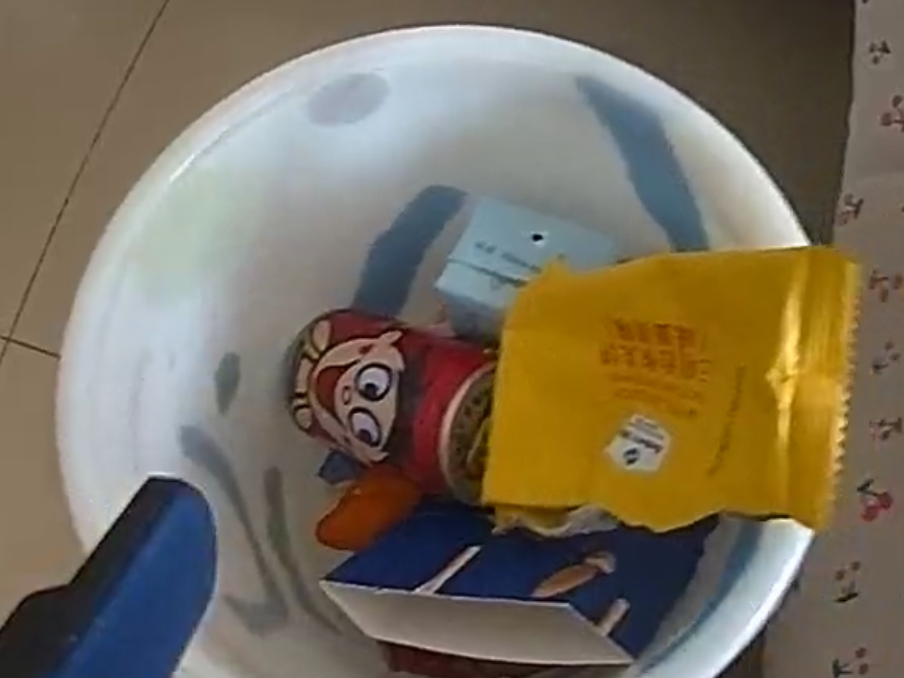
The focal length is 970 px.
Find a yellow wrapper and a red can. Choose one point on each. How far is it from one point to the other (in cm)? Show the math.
Yellow wrapper: pixel (676, 389), depth ~ 21.6 cm
Red can: pixel (387, 396), depth ~ 29.0 cm
Offset across the image ~ 8.3 cm
Depth offset = 29.0 - 21.6 = 7.4 cm
Straight-line distance = sqrt(offset across the image**2 + depth offset**2) = sqrt(8.3**2 + 7.4**2) = 11.1 cm
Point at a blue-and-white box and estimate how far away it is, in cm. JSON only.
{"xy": [488, 608], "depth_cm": 24.1}
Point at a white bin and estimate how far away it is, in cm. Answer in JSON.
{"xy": [121, 342], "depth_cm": 22.5}
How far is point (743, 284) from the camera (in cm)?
19.9
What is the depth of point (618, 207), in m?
0.287
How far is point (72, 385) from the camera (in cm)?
20.7
